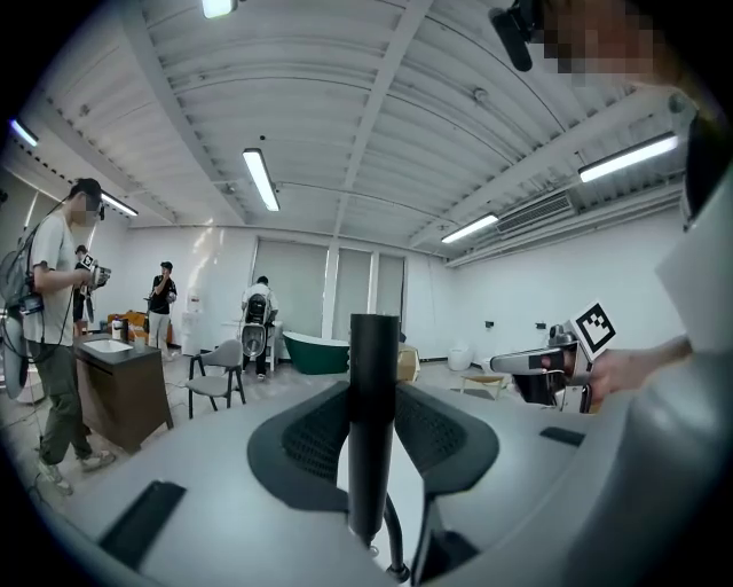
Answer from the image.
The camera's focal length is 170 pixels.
Which one is more distant from the lens: pixel <379, 235> or pixel <455, 148>?

pixel <379, 235>

Is pixel <507, 307> more remote from the camera than pixel <479, 227>? True or false?

true

Please estimate how far pixel <507, 307> lies from pixel <479, 227>.

approximately 181 cm

What is the range offset of pixel <275, 255> behind pixel <226, 338>?

approximately 91 cm

Estimate depth: pixel <428, 377>.

approximately 304 cm

Any idea how far pixel <379, 235> is from pixel <428, 377>?

approximately 316 cm

Please determine how far apart pixel <275, 255> and pixel <455, 148> are.

approximately 371 cm

